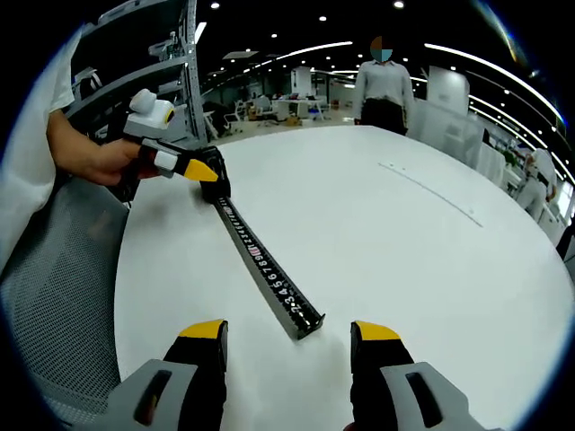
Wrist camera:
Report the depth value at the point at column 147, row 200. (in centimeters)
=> 33.9cm
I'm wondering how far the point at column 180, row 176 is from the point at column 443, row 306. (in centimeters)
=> 57.0cm
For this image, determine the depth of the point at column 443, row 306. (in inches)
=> 5.5in
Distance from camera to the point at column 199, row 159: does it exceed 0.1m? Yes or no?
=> yes
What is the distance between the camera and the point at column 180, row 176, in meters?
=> 0.421m
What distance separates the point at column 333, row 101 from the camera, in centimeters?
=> 460.2cm
